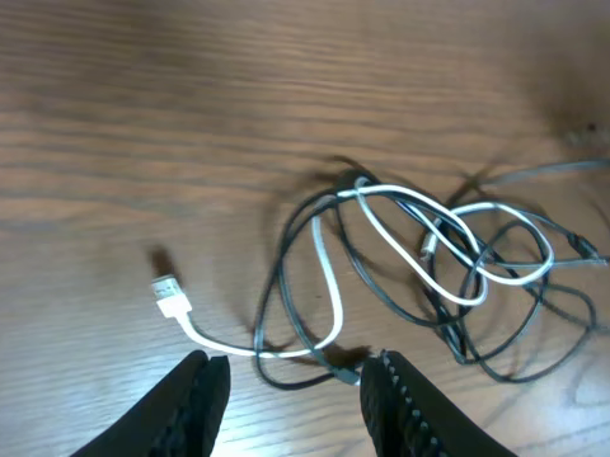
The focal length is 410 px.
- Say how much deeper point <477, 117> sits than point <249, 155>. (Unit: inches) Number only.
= 3.3
